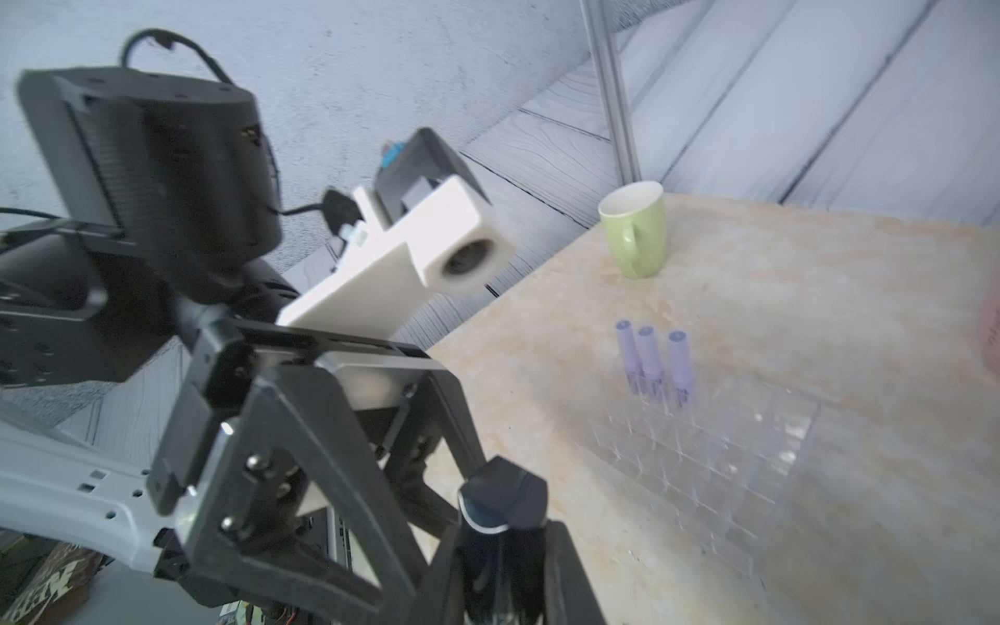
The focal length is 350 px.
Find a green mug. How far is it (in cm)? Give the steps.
Pixel: (640, 257)
Edge pixels: (605, 232), (665, 227)
Size in pixels = sqrt((665 - 605)**2 + (232 - 227)**2) = 60 px
Physical size ~ 7.4 cm
Distance = focal length * physical size / size in pixels = 350 * 7.4 / 60 = 43.2 cm
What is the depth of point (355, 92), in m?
0.482
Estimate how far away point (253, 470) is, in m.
0.104
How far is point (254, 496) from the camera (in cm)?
10.4
